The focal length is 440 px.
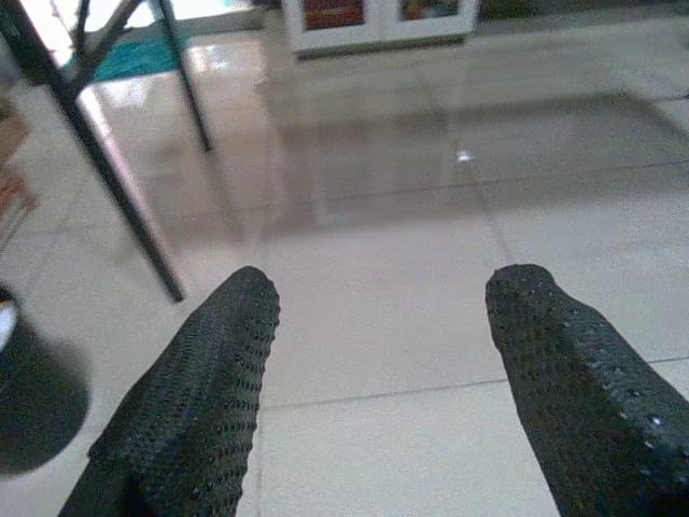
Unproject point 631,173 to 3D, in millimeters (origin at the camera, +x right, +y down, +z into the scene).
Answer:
(707, -213, 1066)

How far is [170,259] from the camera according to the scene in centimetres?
103.8

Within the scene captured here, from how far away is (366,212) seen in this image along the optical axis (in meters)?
1.068

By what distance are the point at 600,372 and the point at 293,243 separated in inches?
38.54

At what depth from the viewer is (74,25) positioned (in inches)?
26.33

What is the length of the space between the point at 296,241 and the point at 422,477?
576mm

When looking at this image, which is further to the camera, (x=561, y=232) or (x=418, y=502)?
(x=561, y=232)

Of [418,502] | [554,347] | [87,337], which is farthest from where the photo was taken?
[87,337]

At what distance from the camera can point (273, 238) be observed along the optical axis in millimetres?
1045

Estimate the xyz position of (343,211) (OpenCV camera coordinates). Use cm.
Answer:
(-0.8, -11.8, 108.1)

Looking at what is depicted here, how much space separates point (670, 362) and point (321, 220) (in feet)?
2.483

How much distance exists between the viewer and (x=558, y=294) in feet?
0.251

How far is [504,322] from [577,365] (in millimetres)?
21

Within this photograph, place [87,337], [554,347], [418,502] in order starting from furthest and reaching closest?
[87,337] > [418,502] > [554,347]

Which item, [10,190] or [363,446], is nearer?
[363,446]

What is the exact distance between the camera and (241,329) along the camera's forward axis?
0.240 ft

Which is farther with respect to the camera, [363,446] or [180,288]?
[180,288]

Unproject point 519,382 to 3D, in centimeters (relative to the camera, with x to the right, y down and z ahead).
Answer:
(3.3, 2.4, 8.3)

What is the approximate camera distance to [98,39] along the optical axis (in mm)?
746

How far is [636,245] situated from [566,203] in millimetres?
175

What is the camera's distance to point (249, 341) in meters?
0.075

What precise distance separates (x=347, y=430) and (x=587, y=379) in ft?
2.374

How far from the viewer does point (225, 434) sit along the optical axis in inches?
2.58
